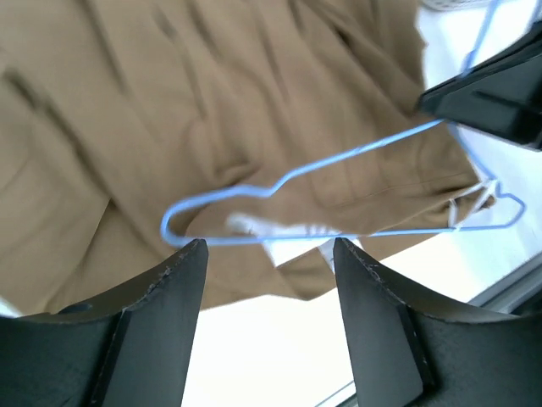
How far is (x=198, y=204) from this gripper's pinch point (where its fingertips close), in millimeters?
137

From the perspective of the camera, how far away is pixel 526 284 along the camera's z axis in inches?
16.58

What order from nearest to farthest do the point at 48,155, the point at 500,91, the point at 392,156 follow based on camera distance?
1. the point at 500,91
2. the point at 48,155
3. the point at 392,156

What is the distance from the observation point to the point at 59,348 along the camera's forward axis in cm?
4.9

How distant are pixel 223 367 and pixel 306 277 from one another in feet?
0.34

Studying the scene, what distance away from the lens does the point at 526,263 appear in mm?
428

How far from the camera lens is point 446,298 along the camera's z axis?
0.08m

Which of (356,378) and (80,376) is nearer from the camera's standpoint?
(80,376)

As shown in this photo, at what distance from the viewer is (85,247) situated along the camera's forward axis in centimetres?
24.9

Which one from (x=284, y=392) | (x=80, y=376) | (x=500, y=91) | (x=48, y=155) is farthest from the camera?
(x=284, y=392)

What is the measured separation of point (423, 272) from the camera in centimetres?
36.5

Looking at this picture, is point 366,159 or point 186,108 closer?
point 186,108

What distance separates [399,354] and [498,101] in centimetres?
21.5

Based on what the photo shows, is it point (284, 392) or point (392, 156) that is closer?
point (284, 392)

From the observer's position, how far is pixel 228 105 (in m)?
0.28

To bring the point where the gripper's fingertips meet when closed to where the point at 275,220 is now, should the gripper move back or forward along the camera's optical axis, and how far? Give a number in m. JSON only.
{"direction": "forward", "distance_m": 0.141}

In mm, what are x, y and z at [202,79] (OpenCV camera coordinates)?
(-58, -102, 279)

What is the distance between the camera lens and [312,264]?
30.8 cm

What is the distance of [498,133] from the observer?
231 millimetres

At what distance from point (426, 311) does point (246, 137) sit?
0.24 meters

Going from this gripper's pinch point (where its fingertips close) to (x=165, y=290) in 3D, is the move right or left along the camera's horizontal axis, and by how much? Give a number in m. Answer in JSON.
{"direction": "left", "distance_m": 0.028}

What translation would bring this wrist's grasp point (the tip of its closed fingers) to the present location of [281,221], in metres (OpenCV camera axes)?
(0.011, 0.001, 0.143)

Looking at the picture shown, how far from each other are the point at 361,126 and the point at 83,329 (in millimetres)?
310

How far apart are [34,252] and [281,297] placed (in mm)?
199

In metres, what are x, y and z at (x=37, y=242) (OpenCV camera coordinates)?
(-0.171, 0.031, 0.240)

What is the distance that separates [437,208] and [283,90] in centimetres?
20.3

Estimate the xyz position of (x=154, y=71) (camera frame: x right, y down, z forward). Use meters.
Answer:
(-0.096, -0.105, 0.271)
